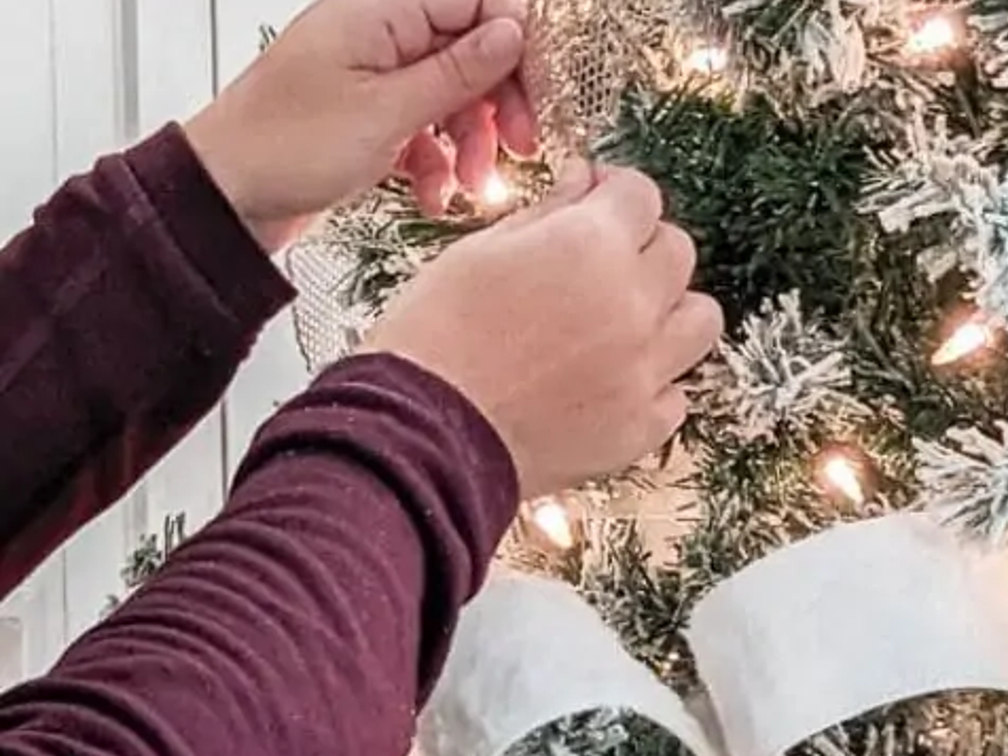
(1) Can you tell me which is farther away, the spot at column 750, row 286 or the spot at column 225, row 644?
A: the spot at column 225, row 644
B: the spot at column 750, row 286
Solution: B: the spot at column 750, row 286
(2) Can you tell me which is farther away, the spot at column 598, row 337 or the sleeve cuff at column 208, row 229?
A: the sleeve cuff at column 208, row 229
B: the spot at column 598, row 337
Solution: A: the sleeve cuff at column 208, row 229
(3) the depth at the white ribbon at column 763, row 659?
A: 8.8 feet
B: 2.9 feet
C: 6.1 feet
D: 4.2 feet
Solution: D: 4.2 feet
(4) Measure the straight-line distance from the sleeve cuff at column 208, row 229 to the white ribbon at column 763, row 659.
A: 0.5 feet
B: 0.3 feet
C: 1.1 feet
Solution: C: 1.1 feet
